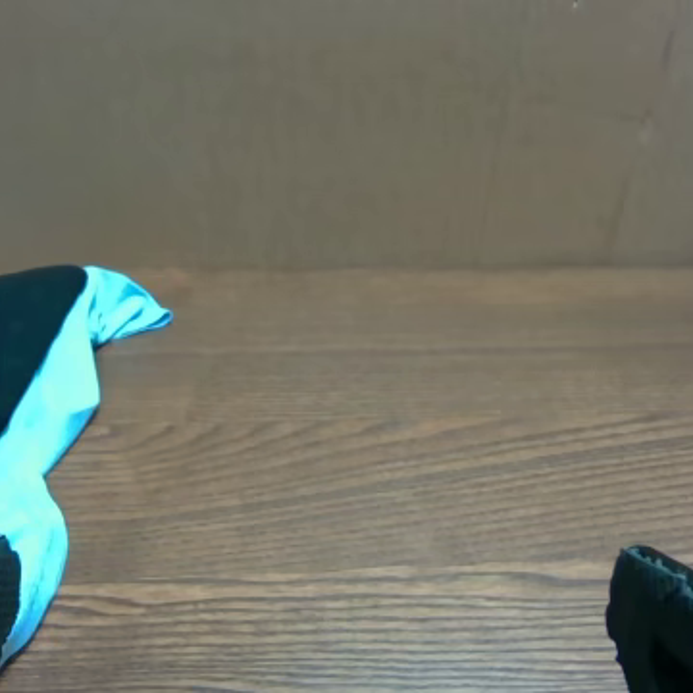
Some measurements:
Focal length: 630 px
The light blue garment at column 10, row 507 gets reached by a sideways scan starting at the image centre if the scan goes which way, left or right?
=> Left
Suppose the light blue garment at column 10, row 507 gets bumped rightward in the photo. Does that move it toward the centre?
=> Yes
